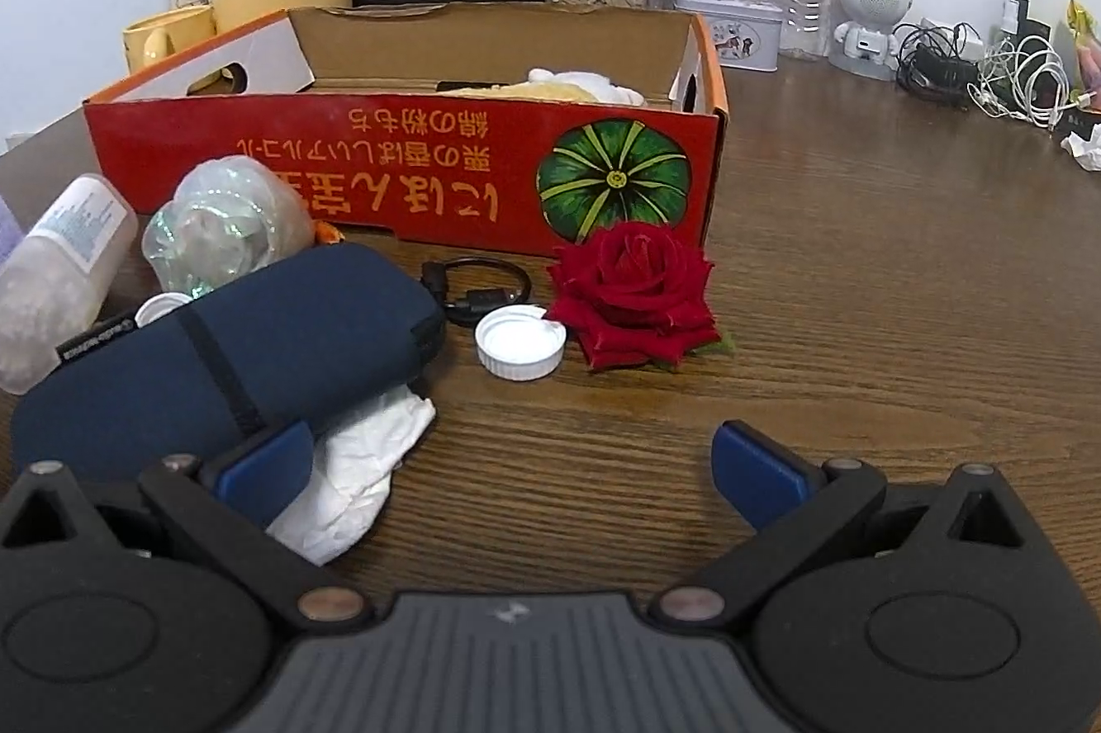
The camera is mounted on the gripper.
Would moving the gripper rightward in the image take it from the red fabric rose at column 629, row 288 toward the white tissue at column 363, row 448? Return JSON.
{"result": "no"}
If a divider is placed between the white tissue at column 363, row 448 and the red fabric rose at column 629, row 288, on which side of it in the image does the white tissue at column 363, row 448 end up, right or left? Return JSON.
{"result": "left"}
